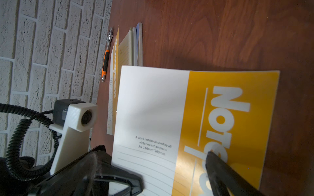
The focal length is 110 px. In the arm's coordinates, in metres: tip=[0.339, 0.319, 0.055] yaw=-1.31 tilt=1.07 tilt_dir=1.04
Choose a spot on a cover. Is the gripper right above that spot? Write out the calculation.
Cover: at (152, 105)
Going straight down, the gripper lands at: (176, 153)
Error right in the picture: about -0.014 m
Error up in the picture: about 0.045 m
Picture right, in the arm's axes = (cos(yaw), sin(yaw)) = (cos(-1.31), sin(-1.31)) = (0.258, -0.966)
Picture up, in the arm's axes = (-sin(yaw), cos(yaw)) = (0.966, 0.258)
Move = error right * picture right + error up * picture up = -0.014 * (0.258, -0.966) + 0.045 * (0.966, 0.258) = (0.040, 0.025) m
New position = tip + move = (0.339, 0.319) + (0.040, 0.025) = (0.379, 0.344) m
Distance to move = sqrt(0.040^2 + 0.025^2) = 0.047 m
Lined up (within 0.02 m)? 0.047 >= 0.02, so no
